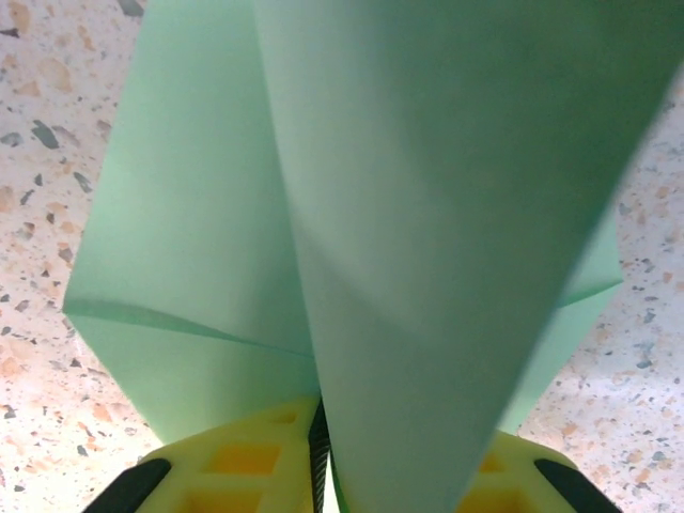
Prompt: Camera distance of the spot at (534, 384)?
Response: 93 mm

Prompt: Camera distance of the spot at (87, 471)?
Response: 96 mm

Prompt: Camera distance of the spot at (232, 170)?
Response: 75 mm

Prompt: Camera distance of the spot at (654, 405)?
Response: 97 mm

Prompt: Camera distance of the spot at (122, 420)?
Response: 92 mm

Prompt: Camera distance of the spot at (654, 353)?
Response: 92 mm

